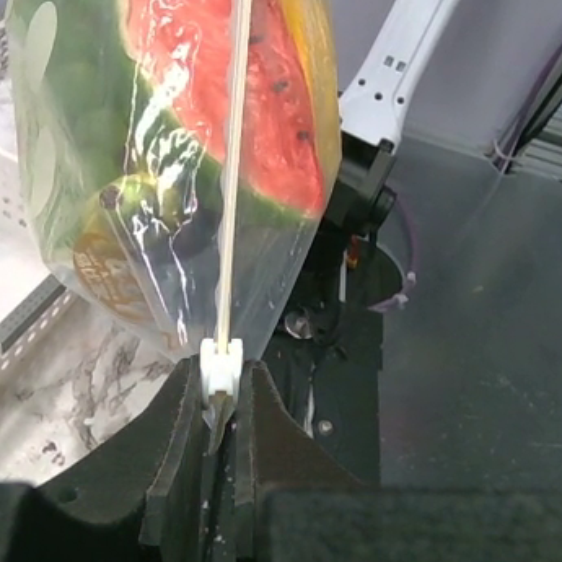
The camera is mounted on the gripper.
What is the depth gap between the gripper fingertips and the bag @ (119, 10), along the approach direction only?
7.6 centimetres.
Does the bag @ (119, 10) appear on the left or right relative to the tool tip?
Left.
